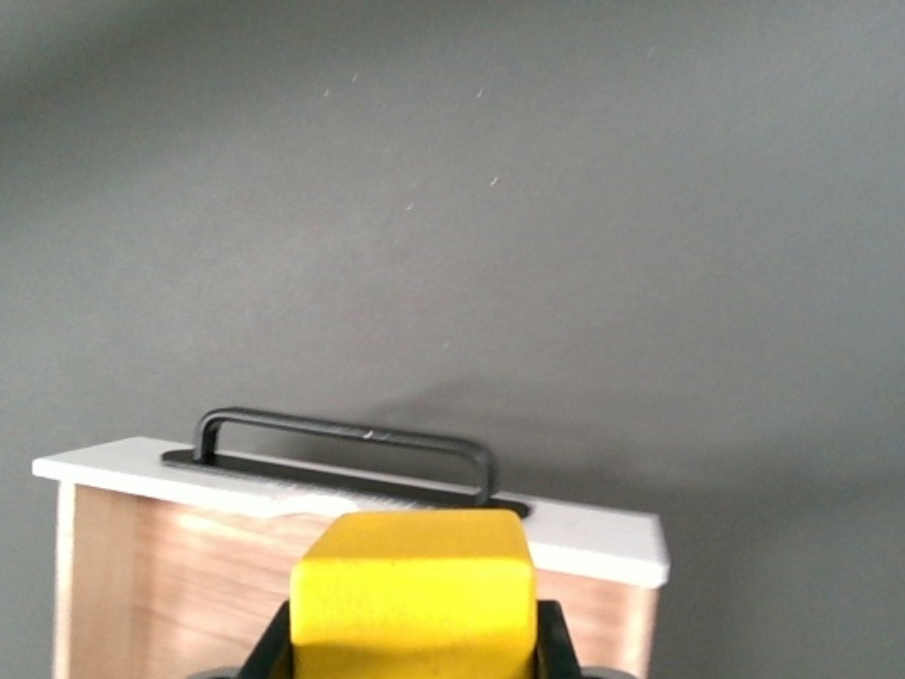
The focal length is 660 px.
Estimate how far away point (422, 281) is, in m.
0.45
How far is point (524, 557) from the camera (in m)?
0.13
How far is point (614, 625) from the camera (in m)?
0.34
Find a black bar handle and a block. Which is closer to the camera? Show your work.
Black bar handle: pixel (204, 441), depth ≈ 35.1 cm
Block: pixel (414, 603), depth ≈ 13.1 cm
Comparison: 13.1 < 35.1
Answer: block
